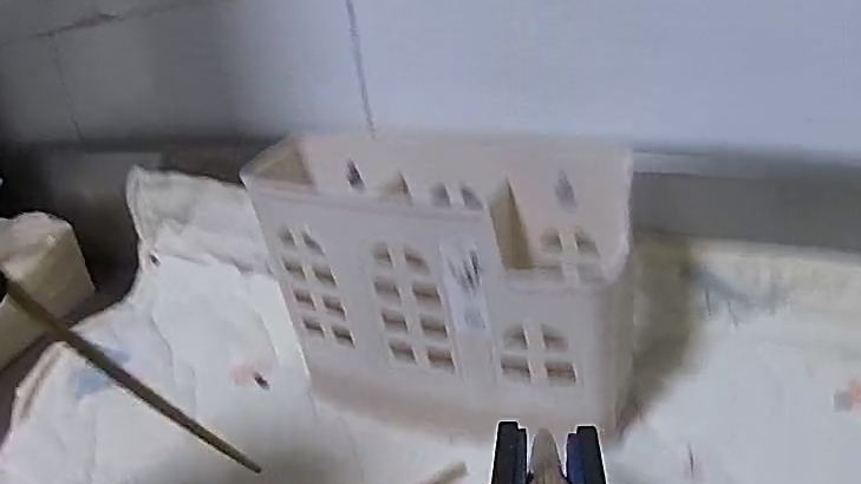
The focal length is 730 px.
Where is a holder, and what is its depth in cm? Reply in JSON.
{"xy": [445, 275], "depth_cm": 32.7}
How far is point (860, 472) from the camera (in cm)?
33.2
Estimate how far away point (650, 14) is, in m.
0.382
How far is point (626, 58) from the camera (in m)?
0.399
